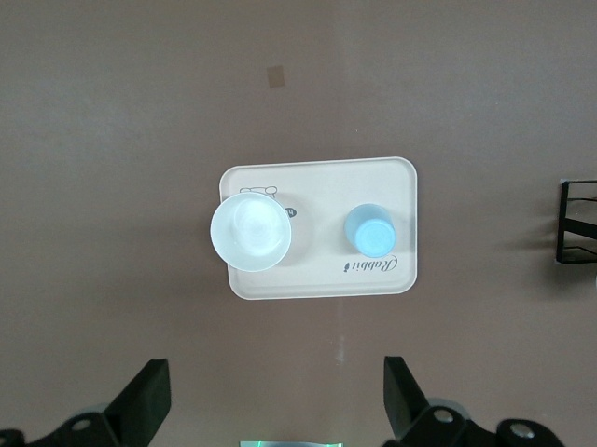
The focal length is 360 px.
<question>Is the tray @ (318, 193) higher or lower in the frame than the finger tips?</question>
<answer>higher</answer>
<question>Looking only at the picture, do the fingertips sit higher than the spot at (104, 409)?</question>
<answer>yes</answer>
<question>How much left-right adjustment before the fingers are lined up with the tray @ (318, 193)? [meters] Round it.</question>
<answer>0.04 right</answer>
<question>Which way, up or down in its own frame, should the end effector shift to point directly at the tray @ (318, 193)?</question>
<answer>up</answer>
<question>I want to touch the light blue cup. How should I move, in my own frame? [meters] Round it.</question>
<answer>0.10 right / 0.03 up / 0.33 forward</answer>
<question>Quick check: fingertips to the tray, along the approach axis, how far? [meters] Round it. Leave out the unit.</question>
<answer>0.41</answer>
